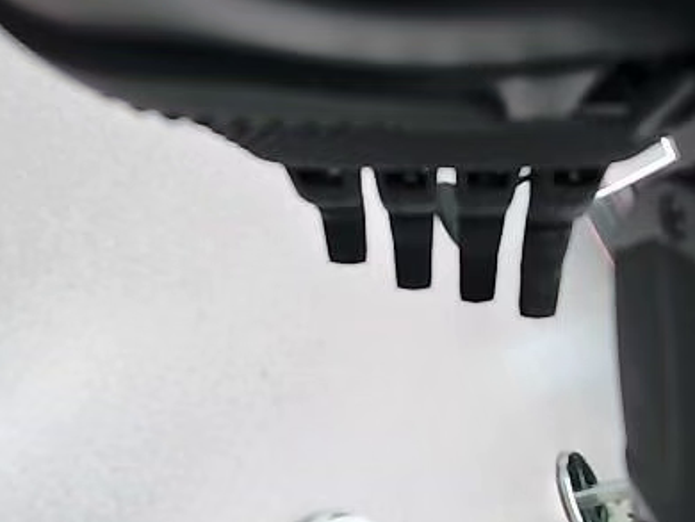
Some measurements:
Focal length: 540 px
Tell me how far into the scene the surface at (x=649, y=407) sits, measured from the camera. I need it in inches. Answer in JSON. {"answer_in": 2.9}
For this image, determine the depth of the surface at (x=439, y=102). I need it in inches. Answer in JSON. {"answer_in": 2.5}
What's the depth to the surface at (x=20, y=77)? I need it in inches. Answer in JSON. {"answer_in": 29.2}
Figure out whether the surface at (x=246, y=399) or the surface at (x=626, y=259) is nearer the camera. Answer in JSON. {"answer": "surface at (x=626, y=259)"}
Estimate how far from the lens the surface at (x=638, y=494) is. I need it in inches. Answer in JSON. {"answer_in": 3.1}
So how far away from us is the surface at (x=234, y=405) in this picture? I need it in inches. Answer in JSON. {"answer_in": 28.9}
